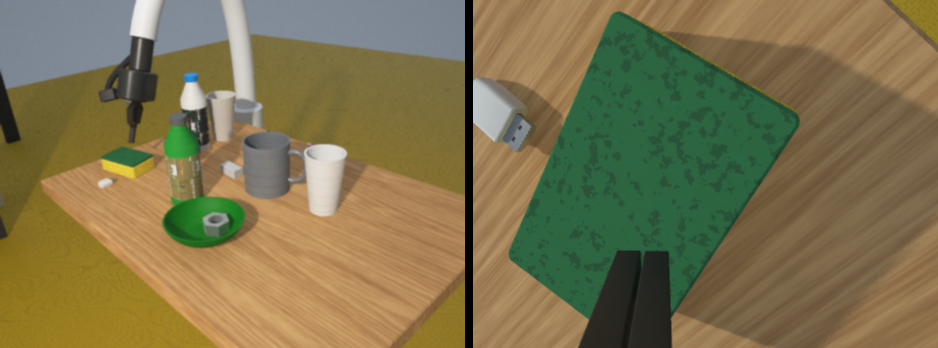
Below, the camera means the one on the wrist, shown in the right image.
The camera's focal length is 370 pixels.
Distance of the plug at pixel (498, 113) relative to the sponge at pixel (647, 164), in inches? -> Straight line: 3.1 in.
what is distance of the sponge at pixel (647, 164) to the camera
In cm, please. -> Close to 11.1 cm.
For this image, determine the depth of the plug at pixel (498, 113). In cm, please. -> Somewhere near 14.6 cm.
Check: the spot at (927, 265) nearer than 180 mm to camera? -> Yes.
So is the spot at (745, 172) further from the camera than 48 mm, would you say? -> Yes.
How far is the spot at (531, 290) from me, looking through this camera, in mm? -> The depth is 172 mm.
